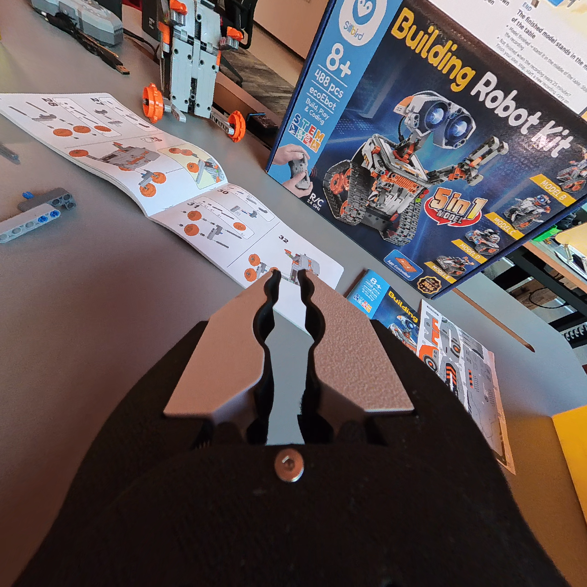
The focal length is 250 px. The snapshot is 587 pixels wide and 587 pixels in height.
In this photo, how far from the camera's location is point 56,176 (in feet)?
0.677

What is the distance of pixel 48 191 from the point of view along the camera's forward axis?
7.70 inches

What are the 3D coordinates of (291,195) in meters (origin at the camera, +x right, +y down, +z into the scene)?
(-0.003, -0.148, 0.371)

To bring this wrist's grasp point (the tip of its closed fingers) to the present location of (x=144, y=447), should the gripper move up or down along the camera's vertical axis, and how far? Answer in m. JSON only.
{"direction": "down", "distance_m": 0.049}

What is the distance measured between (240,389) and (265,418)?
0.116 meters

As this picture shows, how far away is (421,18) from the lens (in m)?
0.224

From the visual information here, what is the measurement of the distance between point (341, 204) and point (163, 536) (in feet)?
1.184

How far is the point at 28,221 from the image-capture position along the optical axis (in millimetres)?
165

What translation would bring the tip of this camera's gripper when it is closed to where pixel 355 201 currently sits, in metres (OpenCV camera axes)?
(0.087, -0.113, 0.184)

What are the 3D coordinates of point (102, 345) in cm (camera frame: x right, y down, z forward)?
(-11.7, 3.2, 15.2)

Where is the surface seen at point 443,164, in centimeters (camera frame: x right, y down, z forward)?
(16.7, -14.3, 27.4)

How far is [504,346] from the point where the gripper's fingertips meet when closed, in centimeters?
43.3

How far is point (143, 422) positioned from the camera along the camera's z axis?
62 mm

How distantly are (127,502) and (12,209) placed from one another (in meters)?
0.234

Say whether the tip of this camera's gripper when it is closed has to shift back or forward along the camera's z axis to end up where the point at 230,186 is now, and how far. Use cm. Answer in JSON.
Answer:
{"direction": "forward", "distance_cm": 14.9}

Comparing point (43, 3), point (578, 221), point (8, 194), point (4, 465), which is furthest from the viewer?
point (578, 221)

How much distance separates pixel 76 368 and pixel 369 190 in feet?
1.110

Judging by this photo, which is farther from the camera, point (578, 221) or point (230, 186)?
point (578, 221)

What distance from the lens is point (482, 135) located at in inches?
9.75

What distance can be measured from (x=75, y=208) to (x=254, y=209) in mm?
164

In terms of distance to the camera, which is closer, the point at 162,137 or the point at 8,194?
the point at 8,194

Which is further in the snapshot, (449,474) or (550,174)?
(550,174)

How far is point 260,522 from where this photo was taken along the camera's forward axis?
4.3cm

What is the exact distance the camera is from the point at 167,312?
182 mm

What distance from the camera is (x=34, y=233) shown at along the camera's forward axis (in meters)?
0.172

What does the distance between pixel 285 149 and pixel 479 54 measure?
0.706ft

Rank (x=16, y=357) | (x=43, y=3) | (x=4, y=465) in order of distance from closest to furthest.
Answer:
(x=4, y=465) < (x=16, y=357) < (x=43, y=3)
